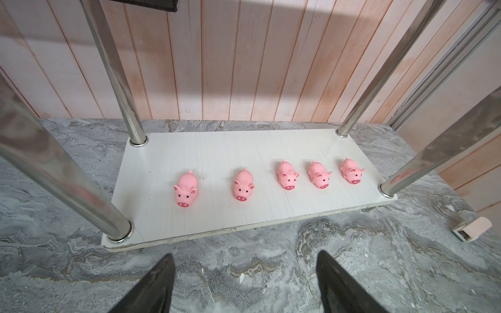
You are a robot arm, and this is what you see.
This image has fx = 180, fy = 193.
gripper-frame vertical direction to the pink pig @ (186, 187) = down
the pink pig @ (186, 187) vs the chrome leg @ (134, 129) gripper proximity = pink pig
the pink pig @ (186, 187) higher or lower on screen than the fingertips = higher
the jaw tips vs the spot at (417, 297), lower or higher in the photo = higher
